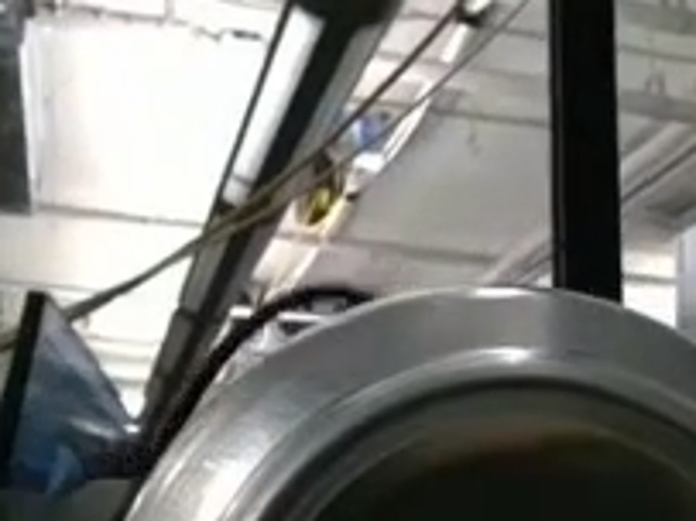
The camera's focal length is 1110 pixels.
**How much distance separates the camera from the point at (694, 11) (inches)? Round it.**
I'd say 130 inches.

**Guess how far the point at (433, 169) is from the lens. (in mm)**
Close to 4034 millimeters.

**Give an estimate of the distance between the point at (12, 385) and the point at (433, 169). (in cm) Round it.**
I get 323 centimeters.

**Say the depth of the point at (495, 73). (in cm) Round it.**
353 centimeters or so.

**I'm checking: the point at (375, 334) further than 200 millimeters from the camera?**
nope

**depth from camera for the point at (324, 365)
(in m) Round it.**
Roughly 0.09 meters from the viewpoint.

